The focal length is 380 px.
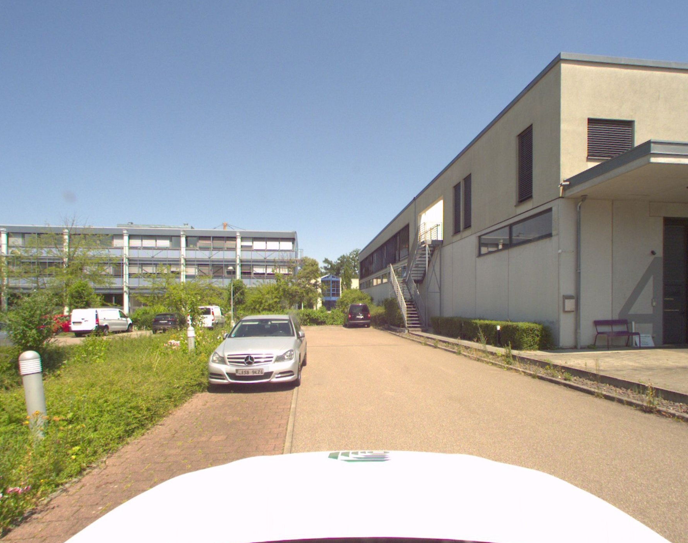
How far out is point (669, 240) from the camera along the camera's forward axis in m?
12.5

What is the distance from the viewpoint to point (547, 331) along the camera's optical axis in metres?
11.5

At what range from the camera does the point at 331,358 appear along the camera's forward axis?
11.9m

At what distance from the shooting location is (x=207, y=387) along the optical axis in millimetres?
7460

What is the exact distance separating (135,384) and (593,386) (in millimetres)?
7838

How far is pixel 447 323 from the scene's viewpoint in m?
17.7

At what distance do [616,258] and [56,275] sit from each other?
1576 inches

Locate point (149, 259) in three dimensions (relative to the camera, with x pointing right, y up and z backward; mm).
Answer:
(-21263, 1203, -42361)

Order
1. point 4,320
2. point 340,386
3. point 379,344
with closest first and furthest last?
point 340,386, point 4,320, point 379,344

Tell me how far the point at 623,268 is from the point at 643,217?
5.88 ft

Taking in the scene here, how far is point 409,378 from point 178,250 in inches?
1578

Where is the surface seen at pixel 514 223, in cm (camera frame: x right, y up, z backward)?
(662, 181, -1463)

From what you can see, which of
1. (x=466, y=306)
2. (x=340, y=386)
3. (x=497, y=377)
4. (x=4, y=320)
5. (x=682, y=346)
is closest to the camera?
(x=340, y=386)

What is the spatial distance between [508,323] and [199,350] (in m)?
9.54

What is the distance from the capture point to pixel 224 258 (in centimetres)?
4225

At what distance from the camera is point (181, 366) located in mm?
7513

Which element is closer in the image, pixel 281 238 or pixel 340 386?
pixel 340 386

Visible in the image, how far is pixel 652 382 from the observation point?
20.9ft

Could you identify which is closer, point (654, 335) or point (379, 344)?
point (654, 335)

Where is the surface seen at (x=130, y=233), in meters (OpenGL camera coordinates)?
(-23.11, 3.90, -42.24)

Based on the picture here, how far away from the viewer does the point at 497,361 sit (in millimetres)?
10035

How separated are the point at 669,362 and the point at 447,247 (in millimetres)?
13297

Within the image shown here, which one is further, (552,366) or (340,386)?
(552,366)
